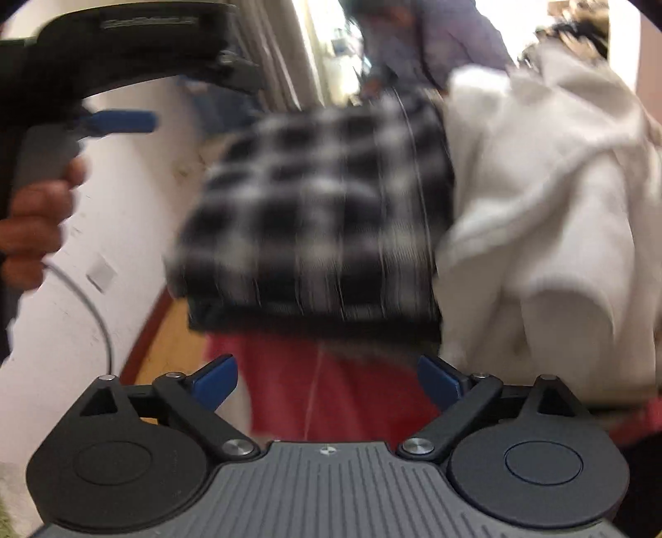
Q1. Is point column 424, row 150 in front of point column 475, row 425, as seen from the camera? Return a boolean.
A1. False

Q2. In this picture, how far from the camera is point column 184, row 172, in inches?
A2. Around 40.9 inches.

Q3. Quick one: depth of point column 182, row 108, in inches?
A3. It's about 36.8 inches away.

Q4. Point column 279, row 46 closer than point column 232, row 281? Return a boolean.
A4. False

